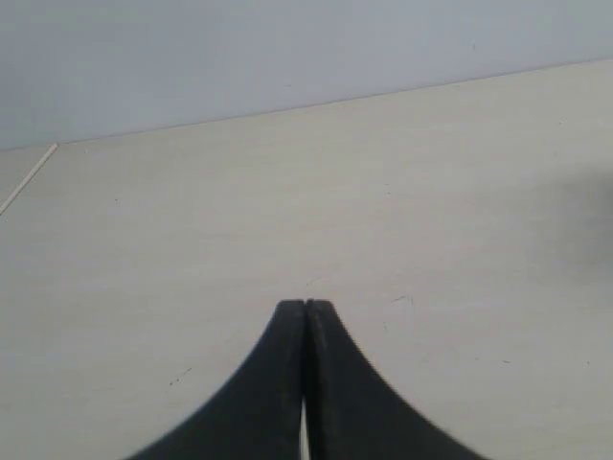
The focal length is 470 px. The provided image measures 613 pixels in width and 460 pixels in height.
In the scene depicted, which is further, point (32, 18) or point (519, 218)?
point (32, 18)

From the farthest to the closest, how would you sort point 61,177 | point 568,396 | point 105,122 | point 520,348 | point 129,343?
1. point 105,122
2. point 61,177
3. point 129,343
4. point 520,348
5. point 568,396

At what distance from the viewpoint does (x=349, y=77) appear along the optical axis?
0.645 m

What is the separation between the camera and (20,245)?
0.492 meters

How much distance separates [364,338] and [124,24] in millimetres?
494

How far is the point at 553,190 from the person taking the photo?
1.409 feet

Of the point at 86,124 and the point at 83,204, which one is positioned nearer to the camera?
the point at 83,204

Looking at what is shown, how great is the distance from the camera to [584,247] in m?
0.366

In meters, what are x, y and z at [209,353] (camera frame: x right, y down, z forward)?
(-0.068, 0.104, 0.339)

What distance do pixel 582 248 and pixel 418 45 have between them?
0.360 meters

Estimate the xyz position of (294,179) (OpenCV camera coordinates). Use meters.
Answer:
(-0.011, -0.032, 0.514)

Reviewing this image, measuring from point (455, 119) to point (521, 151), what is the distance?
10.3 cm

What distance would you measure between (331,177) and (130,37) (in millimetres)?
325

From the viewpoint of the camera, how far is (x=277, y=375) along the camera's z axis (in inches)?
3.17

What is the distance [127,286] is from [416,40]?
0.462 meters

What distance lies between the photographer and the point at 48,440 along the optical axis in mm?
303

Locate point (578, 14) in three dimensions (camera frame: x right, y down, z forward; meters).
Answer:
(0.348, -0.246, 0.605)

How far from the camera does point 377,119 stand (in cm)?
60.4

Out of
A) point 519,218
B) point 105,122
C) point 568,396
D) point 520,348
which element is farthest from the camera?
point 105,122

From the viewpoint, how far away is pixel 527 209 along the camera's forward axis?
414 mm

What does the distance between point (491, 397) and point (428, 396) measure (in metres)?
0.036

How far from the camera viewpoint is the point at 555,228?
1.274 ft

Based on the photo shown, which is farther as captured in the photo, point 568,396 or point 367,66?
point 367,66
